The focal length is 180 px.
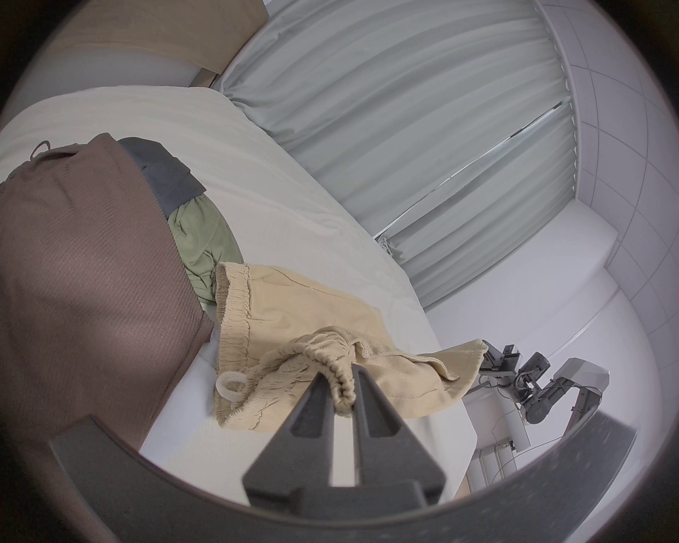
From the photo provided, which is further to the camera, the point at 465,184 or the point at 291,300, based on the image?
the point at 465,184

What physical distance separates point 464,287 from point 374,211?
1.503 m

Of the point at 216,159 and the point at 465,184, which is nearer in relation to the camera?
the point at 216,159

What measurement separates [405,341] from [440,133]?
120.9cm

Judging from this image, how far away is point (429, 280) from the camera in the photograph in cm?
178.1

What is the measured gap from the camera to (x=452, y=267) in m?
1.693

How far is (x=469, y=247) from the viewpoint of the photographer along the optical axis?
1.537m

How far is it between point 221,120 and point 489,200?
71.09 inches

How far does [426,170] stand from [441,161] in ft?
0.403

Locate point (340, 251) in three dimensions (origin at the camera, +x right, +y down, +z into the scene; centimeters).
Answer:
(0.2, -6.6, 59.9)

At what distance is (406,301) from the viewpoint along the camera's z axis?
1.006 meters

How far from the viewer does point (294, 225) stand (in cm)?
45.3

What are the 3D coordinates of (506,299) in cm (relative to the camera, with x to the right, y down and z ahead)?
(185.7, 31.0, 157.5)

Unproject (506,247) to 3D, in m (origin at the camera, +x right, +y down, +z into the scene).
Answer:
(1.827, -0.271, 1.563)

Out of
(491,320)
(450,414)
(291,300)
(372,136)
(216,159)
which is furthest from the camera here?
(491,320)

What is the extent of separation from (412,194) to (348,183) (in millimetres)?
465

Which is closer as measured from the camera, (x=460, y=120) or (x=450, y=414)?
(x=450, y=414)

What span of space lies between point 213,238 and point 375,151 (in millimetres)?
1091

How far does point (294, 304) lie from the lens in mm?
251

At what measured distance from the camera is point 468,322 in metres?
1.769

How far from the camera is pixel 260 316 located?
185 millimetres

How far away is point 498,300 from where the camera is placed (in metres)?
1.630

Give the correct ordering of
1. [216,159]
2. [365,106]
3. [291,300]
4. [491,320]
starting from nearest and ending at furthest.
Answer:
[291,300]
[216,159]
[365,106]
[491,320]
